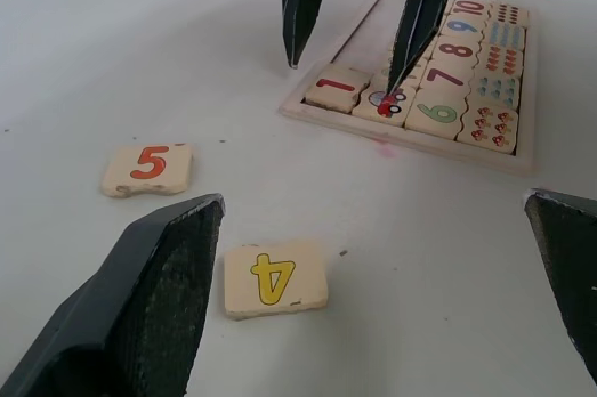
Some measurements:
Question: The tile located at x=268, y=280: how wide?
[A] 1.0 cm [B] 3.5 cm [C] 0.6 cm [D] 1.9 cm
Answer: B

